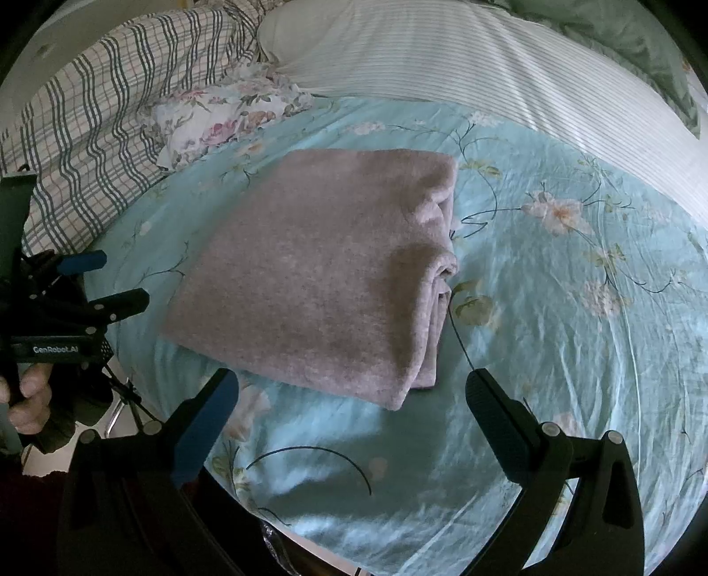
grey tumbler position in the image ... Grey tumbler not visible
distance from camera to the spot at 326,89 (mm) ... 576
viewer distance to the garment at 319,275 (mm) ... 190
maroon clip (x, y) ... No maroon clip visible
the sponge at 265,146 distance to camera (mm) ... No sponge visible
